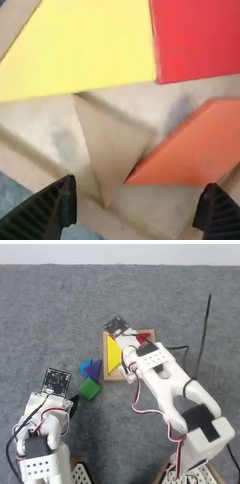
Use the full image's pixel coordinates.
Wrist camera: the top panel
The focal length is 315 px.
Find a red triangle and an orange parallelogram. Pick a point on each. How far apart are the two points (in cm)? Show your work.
Red triangle: at (214, 17), depth: about 11.7 cm
Orange parallelogram: at (207, 143), depth: about 12.7 cm
Offset in the image plane: about 4.7 cm
Depth offset = 12.7 - 11.7 = 1.0 cm
Total distance = sqrt(offset in the image plane^2 + depth offset^2) = sqrt(4.7^2 + 1.0^2) = 4.8 cm
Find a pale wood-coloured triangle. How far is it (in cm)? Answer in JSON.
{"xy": [108, 143], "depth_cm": 12.9}
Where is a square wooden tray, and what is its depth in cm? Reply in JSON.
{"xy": [10, 153], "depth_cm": 12.5}
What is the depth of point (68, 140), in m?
0.13
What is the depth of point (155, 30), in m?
0.12
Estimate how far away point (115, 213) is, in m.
0.14
